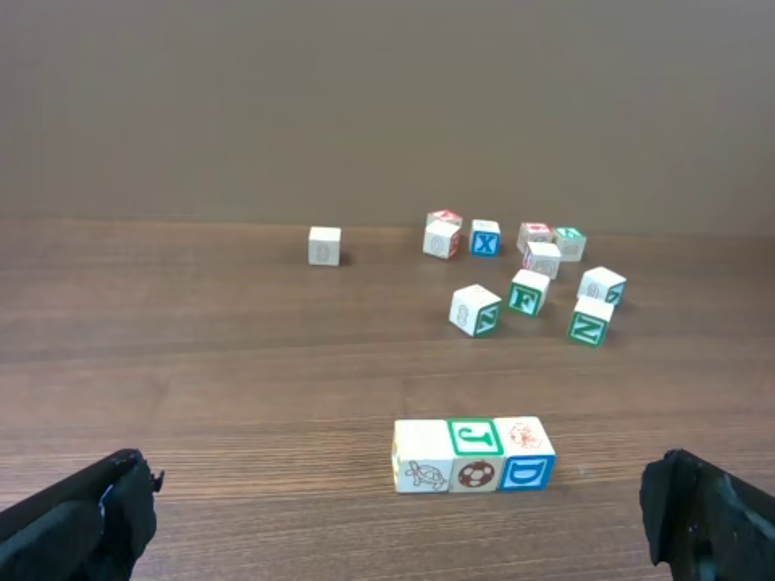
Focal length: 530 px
**Question:** Moving at the same steady speed straight from the camera, which could the gripper reach last, the green-marked cube @ (530, 283) or the pale cube @ (423, 449)?
[1] the green-marked cube
[2] the pale cube
**Answer:** [1] the green-marked cube

**Question:** If they were exactly equal in size, which would fill more of the frame: the green-marked cube @ (530, 283) or the pale cube @ (423, 449)?
[1] the green-marked cube
[2] the pale cube
**Answer:** [2] the pale cube

